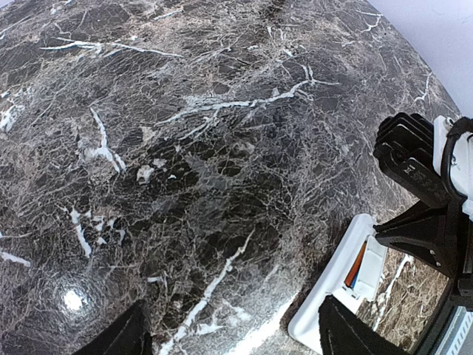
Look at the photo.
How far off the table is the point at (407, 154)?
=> It's 0.129 m up.
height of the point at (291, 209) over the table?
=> It's 0.000 m up.
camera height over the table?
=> It's 0.194 m up.
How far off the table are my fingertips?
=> The drop is 0.093 m.
